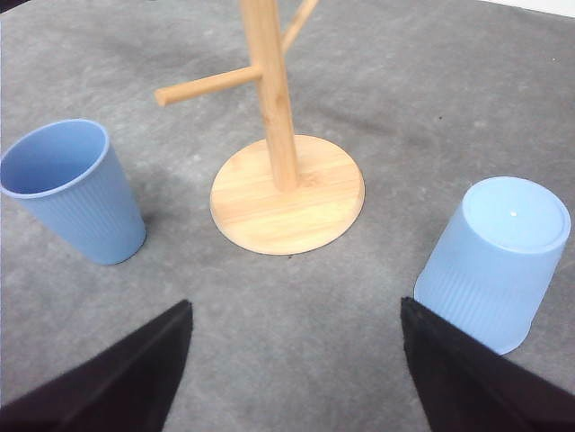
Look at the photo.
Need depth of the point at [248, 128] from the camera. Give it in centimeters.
47.3
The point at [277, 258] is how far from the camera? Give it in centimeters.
35.4
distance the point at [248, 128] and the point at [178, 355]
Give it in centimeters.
38.8
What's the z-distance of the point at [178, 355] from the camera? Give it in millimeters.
111
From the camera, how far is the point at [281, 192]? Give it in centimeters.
38.3
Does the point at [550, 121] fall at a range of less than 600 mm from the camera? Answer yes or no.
Yes
